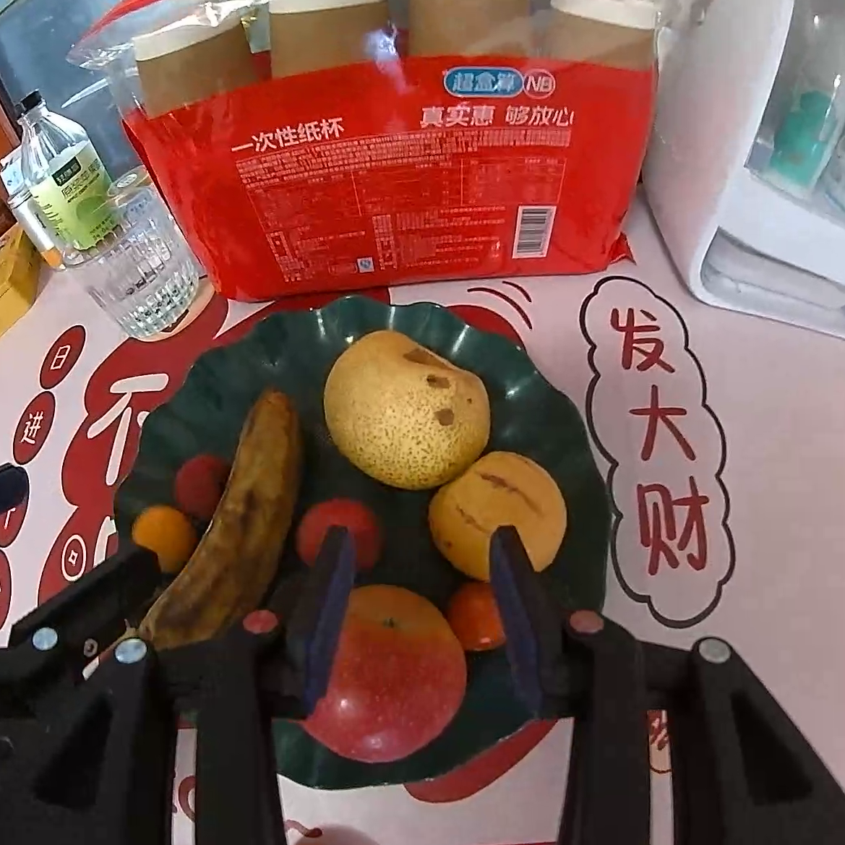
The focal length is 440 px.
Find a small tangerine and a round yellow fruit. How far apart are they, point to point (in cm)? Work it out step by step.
Small tangerine: pixel (478, 616), depth: about 16.0 cm
Round yellow fruit: pixel (496, 511), depth: about 15.1 cm
Difference across the image: about 4.5 cm
Depth difference = 16.0 - 15.1 = 0.9 cm
Distance = sqrt(difference across the image^2 + depth difference^2) = sqrt(4.5^2 + 0.9^2) = 4.6 cm
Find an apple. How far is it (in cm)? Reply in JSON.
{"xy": [387, 677], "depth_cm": 11.9}
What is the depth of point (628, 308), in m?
0.26
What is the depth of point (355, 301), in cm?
23.7
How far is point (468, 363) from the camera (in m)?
0.22
